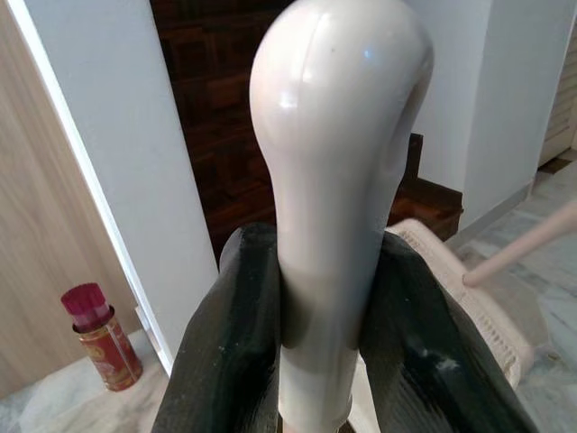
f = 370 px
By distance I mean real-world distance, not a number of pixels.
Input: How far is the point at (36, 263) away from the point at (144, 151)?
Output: Estimated: 59.0 centimeters.
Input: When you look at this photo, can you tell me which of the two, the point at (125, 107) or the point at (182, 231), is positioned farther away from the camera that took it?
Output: The point at (182, 231) is deeper.
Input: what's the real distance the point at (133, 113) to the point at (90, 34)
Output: Estimated: 10.9 centimeters.
